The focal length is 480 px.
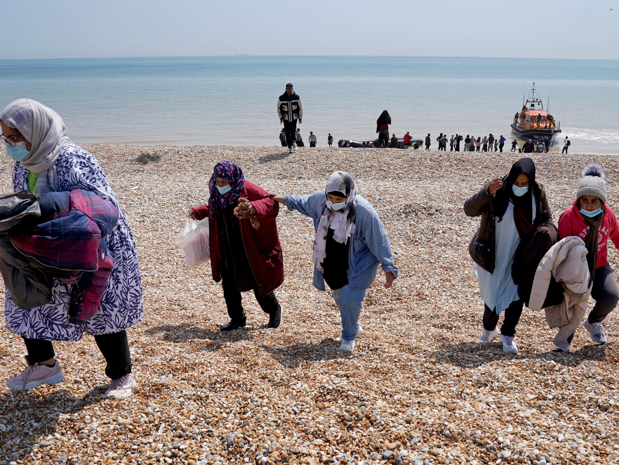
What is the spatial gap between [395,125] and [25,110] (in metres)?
31.1

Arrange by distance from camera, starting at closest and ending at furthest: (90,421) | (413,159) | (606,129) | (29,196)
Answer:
(29,196) < (90,421) < (413,159) < (606,129)

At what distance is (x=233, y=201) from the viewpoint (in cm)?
396

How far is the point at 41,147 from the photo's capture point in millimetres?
2406

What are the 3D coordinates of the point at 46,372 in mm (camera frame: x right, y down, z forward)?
(-1575, 840, 2878)

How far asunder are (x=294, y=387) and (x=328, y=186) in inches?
57.5

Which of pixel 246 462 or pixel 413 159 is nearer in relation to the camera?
pixel 246 462

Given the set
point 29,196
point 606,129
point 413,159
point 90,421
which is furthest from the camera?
point 606,129

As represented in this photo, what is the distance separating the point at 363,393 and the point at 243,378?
0.82 m

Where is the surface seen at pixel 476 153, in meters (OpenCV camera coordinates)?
(4.53, -2.14, 12.94)

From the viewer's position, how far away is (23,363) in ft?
11.5

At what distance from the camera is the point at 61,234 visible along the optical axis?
86.5 inches

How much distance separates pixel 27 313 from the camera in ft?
8.65

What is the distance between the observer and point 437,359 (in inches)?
151

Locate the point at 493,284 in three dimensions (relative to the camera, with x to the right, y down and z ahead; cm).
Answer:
(154, 43, 400)

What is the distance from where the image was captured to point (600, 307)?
3958 mm

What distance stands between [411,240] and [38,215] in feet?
19.9

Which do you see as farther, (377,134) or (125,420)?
(377,134)

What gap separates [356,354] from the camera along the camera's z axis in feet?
12.9

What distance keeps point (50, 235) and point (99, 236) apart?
0.69ft

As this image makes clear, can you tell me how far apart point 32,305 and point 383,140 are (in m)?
14.7

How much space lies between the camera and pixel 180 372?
3.38 m

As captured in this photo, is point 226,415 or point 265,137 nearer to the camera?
point 226,415
